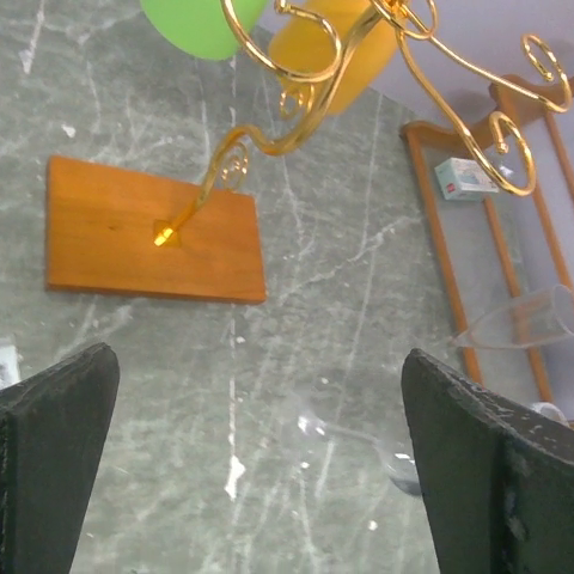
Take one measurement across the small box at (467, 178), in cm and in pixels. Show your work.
Real size ≈ 6.5 cm
Edge pixels: (467, 159), (467, 200)
Size in pixels = 200 − 159 = 41 px
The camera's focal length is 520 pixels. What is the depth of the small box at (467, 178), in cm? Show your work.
Depth = focal length × real size ÷ size in pixels = 520 × 6.5 ÷ 41 = 82.4 cm
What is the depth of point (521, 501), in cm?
7.5
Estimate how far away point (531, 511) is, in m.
0.072
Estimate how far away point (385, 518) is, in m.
0.558
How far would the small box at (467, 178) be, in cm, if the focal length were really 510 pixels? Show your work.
Depth = focal length × real size ÷ size in pixels = 510 × 6.5 ÷ 41 = 80.9 cm
